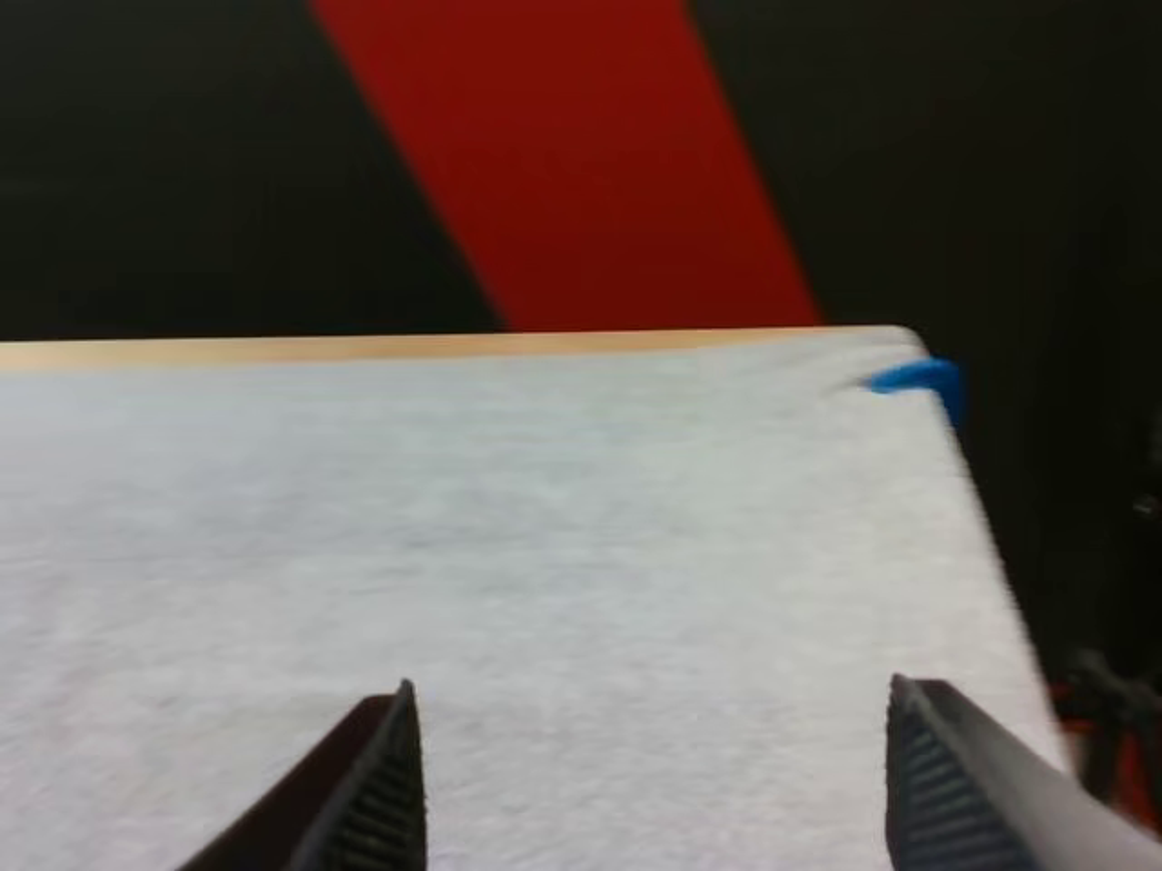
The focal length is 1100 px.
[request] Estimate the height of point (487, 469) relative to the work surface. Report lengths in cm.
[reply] Approximately 0.0 centimetres
